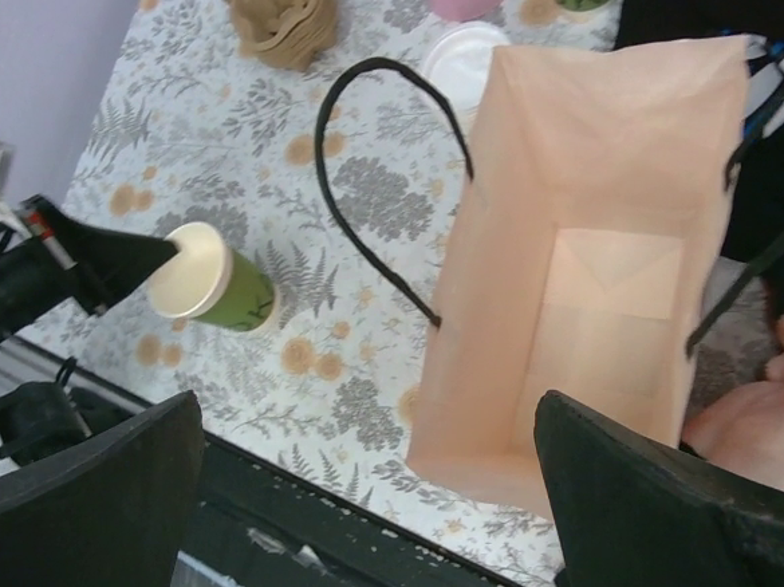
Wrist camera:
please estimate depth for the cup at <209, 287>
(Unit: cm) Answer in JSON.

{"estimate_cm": 51.0}

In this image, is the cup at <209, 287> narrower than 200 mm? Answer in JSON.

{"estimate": true}

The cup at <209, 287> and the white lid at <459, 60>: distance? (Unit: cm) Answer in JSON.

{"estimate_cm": 31.8}

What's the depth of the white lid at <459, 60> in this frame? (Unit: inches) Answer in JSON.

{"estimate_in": 21.7}

